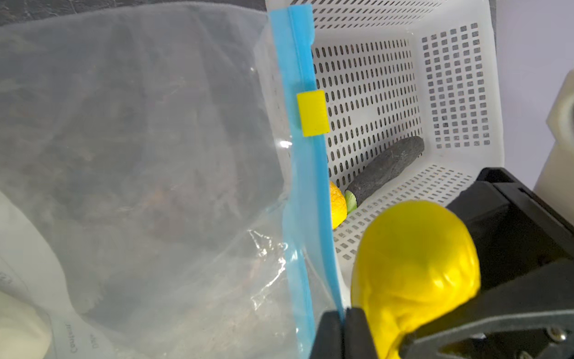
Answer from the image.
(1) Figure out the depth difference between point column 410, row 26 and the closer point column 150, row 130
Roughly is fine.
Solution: ~6 inches.
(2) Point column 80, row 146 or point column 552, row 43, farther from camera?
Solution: Point column 552, row 43.
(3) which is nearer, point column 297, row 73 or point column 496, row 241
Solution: Point column 297, row 73.
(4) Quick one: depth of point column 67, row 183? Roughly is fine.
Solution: ~9 inches.
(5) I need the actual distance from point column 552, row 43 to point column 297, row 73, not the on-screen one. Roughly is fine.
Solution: ~30 inches.
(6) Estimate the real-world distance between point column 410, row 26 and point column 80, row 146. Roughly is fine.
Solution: ~16 inches.
